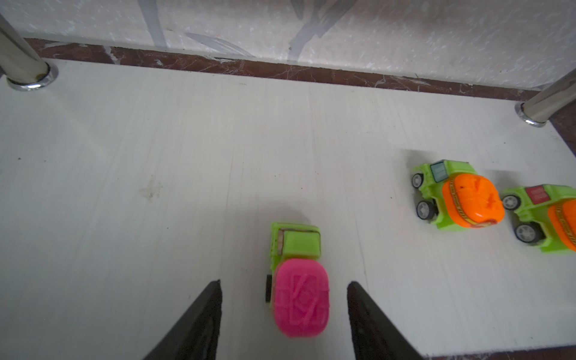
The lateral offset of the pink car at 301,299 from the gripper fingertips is 0.7 cm right.
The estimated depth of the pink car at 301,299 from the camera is 9.0 cm.
